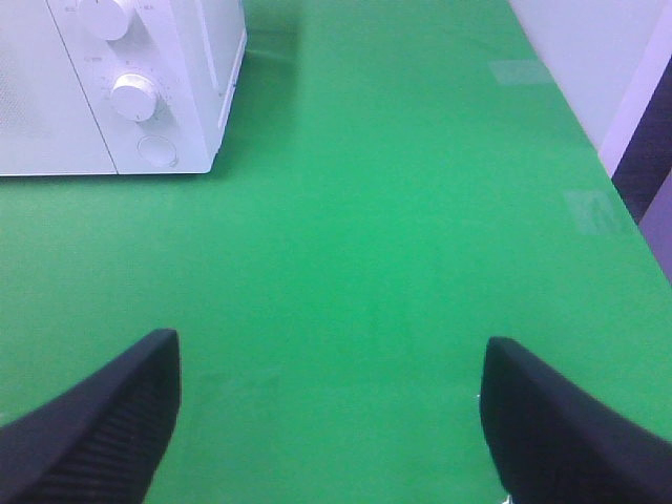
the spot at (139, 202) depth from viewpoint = 20.2 in.
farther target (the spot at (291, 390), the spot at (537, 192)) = The spot at (537, 192).
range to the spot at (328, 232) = 19.1 in.
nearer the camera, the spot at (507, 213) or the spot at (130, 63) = The spot at (130, 63).
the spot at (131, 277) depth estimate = 17.9 in.
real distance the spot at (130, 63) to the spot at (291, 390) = 11.4 in.
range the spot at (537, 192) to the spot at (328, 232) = 8.3 in.
